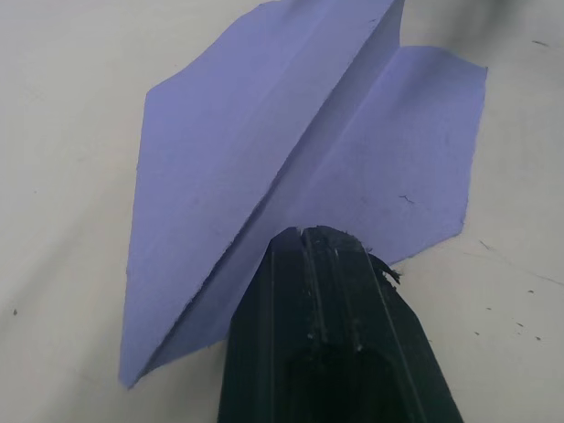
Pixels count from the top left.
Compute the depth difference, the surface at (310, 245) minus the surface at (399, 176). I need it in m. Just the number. -0.032
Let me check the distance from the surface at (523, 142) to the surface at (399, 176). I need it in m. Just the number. 0.043
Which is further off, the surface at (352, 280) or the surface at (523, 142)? surface at (523, 142)
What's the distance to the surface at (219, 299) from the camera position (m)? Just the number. 0.084
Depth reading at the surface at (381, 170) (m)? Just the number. 0.107
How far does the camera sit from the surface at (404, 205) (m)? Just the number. 0.102
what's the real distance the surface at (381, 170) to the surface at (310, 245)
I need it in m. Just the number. 0.045
